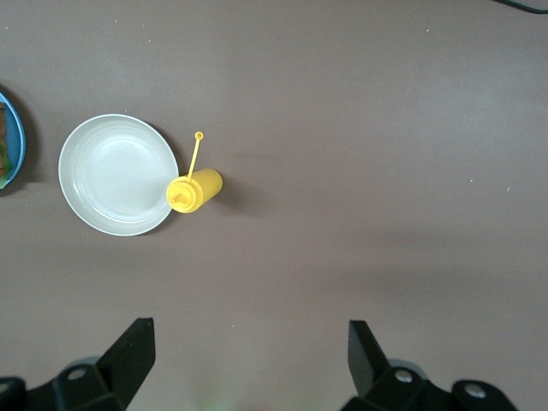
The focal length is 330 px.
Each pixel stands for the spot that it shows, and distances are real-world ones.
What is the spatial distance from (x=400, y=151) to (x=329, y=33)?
0.709ft

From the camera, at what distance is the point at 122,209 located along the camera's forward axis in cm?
56.3

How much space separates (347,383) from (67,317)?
54.2cm

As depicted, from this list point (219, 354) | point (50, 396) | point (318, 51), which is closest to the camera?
point (50, 396)

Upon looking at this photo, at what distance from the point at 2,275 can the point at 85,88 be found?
375mm

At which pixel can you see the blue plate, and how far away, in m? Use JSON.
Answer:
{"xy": [16, 142], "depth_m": 0.538}

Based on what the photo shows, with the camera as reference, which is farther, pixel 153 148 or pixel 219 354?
pixel 219 354

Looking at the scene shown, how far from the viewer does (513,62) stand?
1.678 feet

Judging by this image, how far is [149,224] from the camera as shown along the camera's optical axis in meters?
0.55

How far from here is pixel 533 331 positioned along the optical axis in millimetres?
600

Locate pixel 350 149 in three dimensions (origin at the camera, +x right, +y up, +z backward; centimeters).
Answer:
(12.2, 9.4, -54.2)

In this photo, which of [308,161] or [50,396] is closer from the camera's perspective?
[50,396]

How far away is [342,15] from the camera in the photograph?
503 mm

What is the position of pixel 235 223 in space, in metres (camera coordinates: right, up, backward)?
(-0.071, -0.028, -0.570)

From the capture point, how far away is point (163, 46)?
0.52 metres

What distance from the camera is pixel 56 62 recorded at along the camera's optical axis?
0.52m

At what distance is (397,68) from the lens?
516mm

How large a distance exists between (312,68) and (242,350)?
511mm
